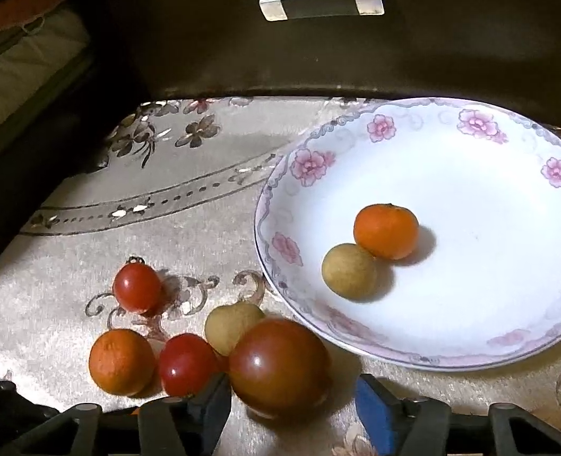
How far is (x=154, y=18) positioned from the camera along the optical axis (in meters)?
0.318

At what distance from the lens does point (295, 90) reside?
324mm

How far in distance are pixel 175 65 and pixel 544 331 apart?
1.206ft

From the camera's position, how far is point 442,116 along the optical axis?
0.751 feet

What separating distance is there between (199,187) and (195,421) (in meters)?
0.213

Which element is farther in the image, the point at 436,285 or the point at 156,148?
the point at 156,148

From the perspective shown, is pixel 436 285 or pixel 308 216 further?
pixel 308 216

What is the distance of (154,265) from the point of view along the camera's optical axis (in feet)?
0.792

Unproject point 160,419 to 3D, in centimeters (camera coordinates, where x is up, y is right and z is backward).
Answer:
(-4.3, -2.8, -8.0)

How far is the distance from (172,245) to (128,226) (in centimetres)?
5.1

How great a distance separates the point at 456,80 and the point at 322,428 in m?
0.242

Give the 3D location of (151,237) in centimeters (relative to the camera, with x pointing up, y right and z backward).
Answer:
(-0.5, -8.9, -26.1)

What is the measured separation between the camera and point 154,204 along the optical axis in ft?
0.938

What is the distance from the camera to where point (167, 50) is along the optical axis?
343 millimetres

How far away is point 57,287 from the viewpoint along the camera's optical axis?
0.252 meters

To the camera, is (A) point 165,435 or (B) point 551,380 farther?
(B) point 551,380

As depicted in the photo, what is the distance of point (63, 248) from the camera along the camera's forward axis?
28.2 cm

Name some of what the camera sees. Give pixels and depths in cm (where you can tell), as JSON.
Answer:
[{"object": "tan round fruit", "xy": [349, 270], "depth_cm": 16.6}, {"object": "large dark red tomato", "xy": [279, 367], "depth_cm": 13.4}, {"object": "white flowered plate", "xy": [494, 285], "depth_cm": 16.2}, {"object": "clear handle", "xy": [321, 3]}, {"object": "mandarin", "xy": [386, 230], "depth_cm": 17.2}]
